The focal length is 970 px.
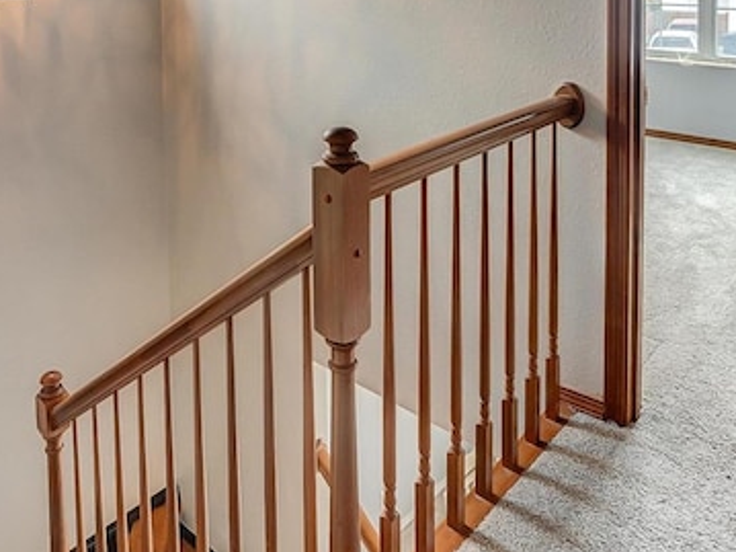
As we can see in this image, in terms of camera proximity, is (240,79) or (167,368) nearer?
(167,368)

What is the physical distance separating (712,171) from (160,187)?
3245 mm

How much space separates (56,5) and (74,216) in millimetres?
850

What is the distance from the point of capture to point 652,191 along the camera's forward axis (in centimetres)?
518

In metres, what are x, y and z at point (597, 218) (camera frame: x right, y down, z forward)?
(0.63, -0.16, 2.67)

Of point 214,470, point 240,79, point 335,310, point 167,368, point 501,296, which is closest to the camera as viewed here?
point 335,310

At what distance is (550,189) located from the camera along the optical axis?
272 cm

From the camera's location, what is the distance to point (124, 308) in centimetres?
426

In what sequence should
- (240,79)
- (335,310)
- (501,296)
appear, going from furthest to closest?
(240,79) → (501,296) → (335,310)

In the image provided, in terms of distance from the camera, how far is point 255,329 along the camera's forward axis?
4.13 metres

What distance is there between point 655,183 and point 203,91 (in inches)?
105

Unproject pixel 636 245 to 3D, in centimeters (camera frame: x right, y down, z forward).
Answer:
(73, -9, 265)

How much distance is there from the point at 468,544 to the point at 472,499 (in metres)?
0.19

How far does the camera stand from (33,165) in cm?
378

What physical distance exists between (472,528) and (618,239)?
0.87 m

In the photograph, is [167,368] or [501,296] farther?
[501,296]

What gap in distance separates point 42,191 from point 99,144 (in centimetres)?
32

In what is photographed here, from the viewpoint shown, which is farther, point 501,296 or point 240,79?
point 240,79

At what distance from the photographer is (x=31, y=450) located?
4.02 meters

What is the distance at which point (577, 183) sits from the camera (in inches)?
106

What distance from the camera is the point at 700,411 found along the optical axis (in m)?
2.78

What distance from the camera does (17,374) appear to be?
3.92 m

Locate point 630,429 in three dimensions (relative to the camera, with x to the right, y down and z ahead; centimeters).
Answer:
(72, 42, 269)
